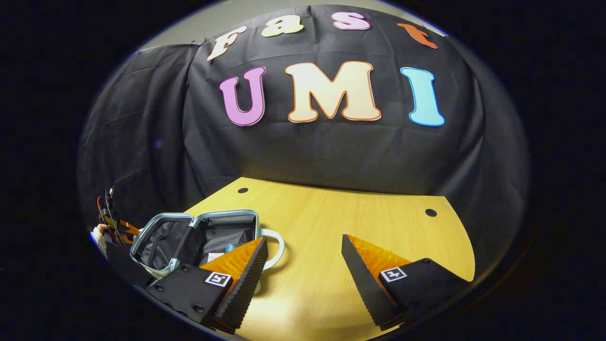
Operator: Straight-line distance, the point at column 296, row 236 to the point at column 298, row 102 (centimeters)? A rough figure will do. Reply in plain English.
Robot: The actual distance between the point at column 296, row 236 and the point at column 298, row 102 is close to 56 cm.
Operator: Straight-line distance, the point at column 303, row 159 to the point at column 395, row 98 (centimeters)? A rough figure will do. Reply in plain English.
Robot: The actual distance between the point at column 303, row 159 and the point at column 395, row 98 is close to 49 cm.
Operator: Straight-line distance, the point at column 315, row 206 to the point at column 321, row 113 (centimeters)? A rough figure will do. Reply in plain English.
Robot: The actual distance between the point at column 315, row 206 and the point at column 321, row 113 is close to 41 cm.
